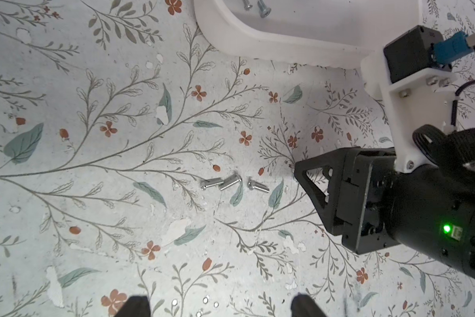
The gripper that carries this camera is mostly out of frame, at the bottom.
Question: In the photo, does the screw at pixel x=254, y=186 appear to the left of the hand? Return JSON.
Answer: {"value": false}

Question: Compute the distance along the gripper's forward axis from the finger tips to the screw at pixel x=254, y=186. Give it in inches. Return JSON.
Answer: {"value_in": 6.4}

